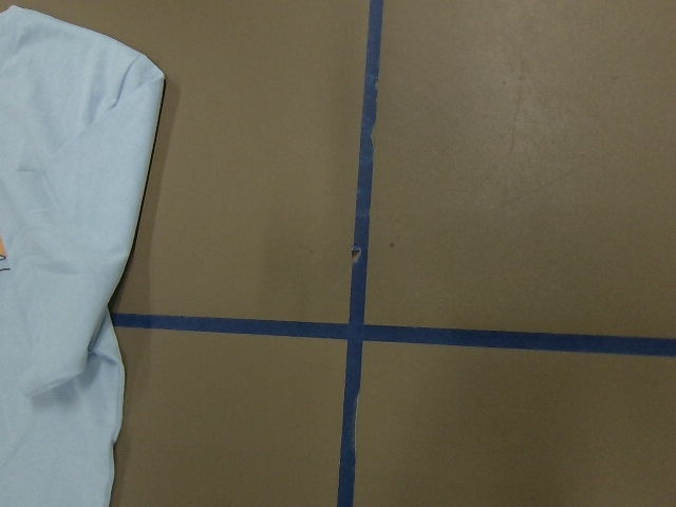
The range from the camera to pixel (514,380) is 28 cm.
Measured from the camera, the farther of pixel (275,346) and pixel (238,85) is pixel (238,85).
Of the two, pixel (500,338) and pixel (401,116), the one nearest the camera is pixel (500,338).
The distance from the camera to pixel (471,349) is 29 cm.
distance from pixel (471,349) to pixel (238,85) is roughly 25 cm
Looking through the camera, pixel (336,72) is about 35 cm away.
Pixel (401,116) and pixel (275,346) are 18 cm apart.
